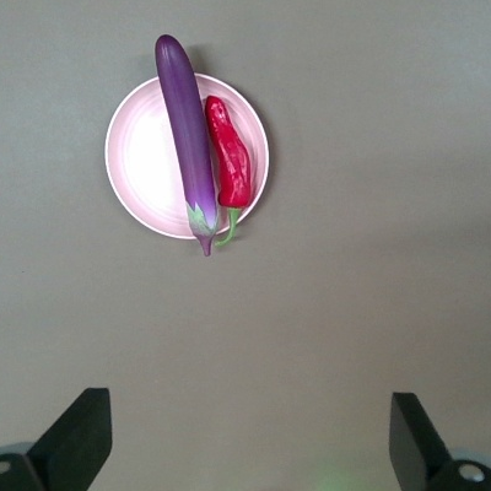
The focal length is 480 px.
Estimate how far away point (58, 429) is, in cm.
12.3
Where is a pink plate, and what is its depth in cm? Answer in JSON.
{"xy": [143, 165], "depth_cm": 59.3}
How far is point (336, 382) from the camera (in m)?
0.663
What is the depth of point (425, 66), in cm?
56.7
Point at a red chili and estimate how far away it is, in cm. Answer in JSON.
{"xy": [235, 193], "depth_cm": 56.4}
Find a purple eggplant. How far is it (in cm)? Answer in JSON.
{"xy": [174, 70], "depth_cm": 51.3}
